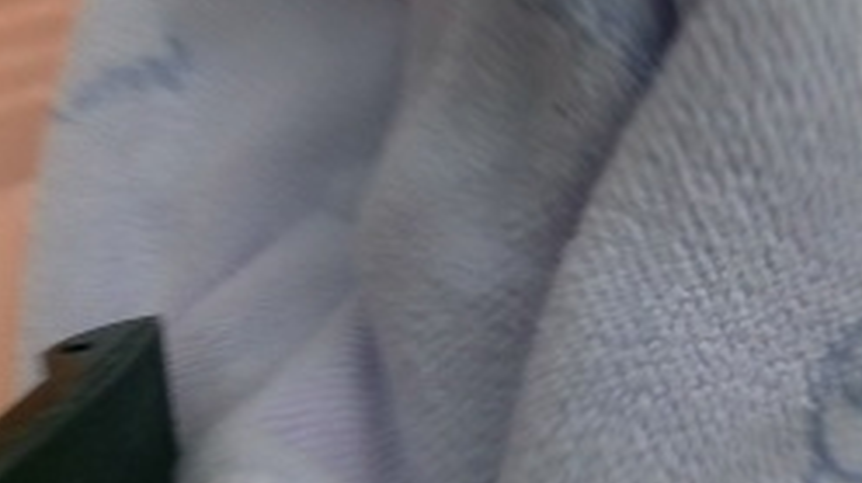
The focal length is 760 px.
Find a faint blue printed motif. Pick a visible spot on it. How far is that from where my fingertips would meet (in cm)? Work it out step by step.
Where the fingertips would meet: at (495, 366), depth ≈ 11.4 cm
Faint blue printed motif: at (147, 74), depth ≈ 12.0 cm
Forward = object depth - fingertip depth = 12.0 - 11.4 = 0.6 cm
Right of the fingertips ≈ -5.5 cm
Down from the fingertips ≈ -4.6 cm
Straight-line distance = √(forward² + right² + down²) = √(0.6² + (-5.5)² + (-4.6)²) = 7.2 cm
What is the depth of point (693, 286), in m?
0.065
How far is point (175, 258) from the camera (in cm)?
11.7
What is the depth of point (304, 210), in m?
0.118
